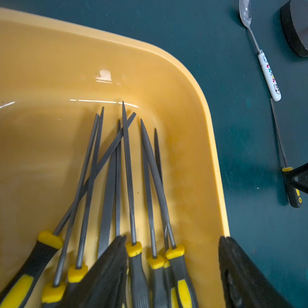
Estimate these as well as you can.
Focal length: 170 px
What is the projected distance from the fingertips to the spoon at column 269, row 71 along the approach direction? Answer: 25.5 cm
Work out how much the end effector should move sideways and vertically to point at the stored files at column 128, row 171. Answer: left by 4.3 cm; up by 0.3 cm
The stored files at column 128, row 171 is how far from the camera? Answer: 15.4 cm
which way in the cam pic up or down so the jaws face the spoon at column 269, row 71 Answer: up
